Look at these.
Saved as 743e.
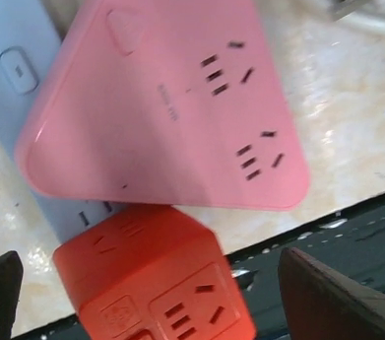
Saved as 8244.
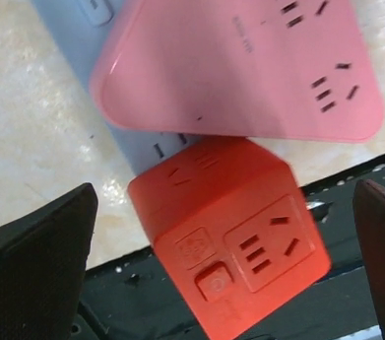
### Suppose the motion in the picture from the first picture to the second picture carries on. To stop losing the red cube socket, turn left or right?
Right.

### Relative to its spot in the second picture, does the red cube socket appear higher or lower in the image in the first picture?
Lower.

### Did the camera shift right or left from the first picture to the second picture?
Left.

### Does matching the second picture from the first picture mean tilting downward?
Yes.

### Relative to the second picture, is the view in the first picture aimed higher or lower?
Higher.

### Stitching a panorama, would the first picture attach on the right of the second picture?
Yes.

